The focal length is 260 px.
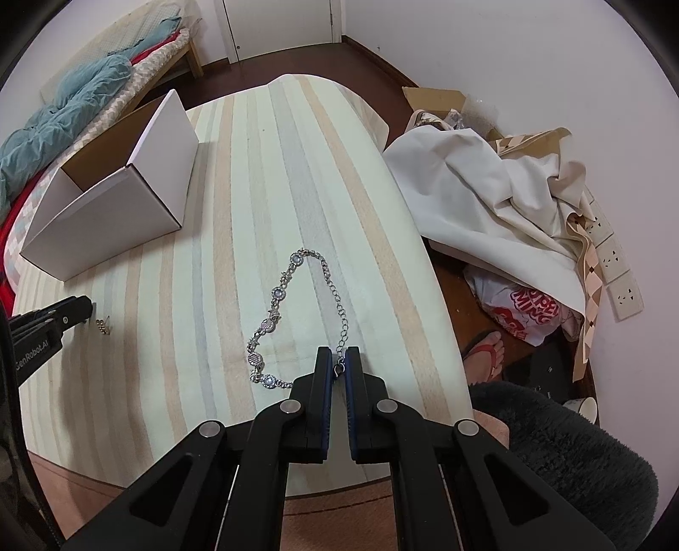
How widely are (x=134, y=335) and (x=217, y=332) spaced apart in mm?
70

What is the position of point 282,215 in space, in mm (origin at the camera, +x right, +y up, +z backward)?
(-36, 48, -166)

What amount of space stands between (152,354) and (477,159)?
60.4 centimetres

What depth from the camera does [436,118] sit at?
563mm

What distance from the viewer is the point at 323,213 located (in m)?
0.165

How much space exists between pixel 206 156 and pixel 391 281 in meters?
0.202

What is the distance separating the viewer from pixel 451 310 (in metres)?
0.581

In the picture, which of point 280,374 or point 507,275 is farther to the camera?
point 507,275

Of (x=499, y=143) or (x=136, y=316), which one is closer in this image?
(x=136, y=316)

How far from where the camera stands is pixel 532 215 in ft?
1.370

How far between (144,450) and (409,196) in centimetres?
66.9

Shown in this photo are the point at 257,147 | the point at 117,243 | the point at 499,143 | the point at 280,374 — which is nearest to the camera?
the point at 280,374

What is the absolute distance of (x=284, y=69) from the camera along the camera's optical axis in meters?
1.206

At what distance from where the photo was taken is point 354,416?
0.071m

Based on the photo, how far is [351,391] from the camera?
8.3cm

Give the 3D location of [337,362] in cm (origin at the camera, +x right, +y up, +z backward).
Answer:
(0.0, -3.7, -12.7)

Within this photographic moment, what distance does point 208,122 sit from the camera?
229 millimetres

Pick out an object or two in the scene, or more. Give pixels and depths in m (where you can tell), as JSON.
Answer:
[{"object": "dark fuzzy cushion", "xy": [573, 458]}, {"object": "silver jewelled bracelet", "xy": [276, 297]}, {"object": "sandal", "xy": [486, 352], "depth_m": 0.490}]
